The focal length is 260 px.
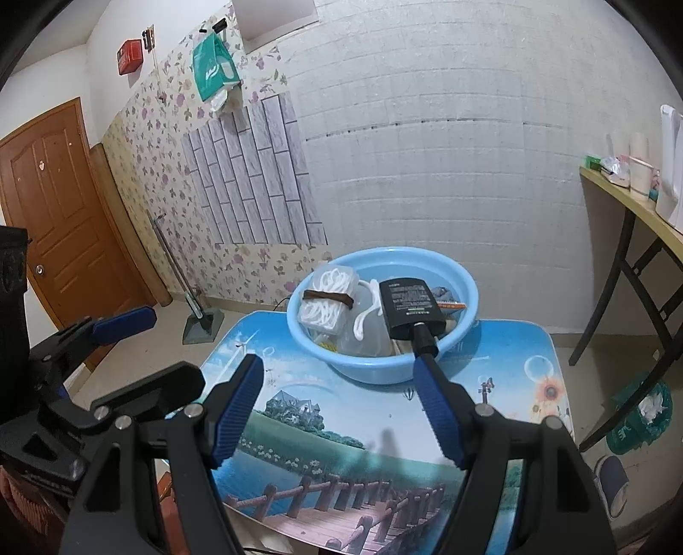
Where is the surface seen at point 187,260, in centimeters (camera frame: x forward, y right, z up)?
(146.1, -96.2, 17.4)

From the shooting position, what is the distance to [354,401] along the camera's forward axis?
316 mm

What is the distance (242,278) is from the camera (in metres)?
1.337

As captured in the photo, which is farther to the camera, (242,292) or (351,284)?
(242,292)

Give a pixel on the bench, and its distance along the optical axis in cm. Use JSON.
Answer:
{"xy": [512, 341], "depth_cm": 32.8}

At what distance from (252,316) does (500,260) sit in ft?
2.512

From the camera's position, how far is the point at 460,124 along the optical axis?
1.833 feet

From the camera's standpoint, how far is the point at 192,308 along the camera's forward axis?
1.360m

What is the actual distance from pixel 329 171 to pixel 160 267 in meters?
1.631

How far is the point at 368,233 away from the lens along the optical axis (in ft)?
2.943

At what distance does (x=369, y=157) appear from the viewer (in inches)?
28.67

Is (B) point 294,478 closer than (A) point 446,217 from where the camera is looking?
Yes

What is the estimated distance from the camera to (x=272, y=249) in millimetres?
1122

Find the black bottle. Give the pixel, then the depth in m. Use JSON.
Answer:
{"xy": [407, 308], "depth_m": 0.266}

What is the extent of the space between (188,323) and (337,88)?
1.483 meters

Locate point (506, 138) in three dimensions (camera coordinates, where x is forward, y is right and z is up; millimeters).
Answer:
(524, 460, 413)

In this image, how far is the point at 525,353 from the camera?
0.304m

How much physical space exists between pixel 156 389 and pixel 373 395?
28.3 cm

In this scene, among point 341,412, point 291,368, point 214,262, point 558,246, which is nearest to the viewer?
point 341,412
